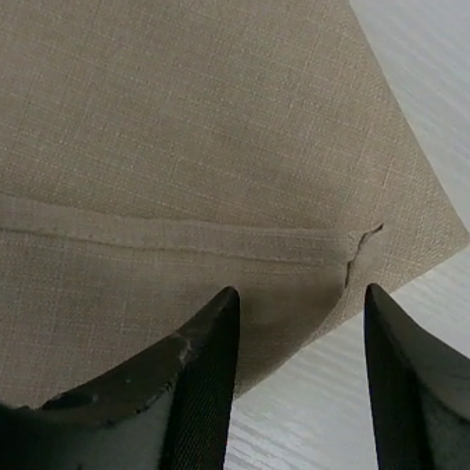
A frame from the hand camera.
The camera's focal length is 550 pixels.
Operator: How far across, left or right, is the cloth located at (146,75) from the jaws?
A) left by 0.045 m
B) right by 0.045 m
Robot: A
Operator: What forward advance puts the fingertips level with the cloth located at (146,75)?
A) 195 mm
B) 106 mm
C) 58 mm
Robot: C
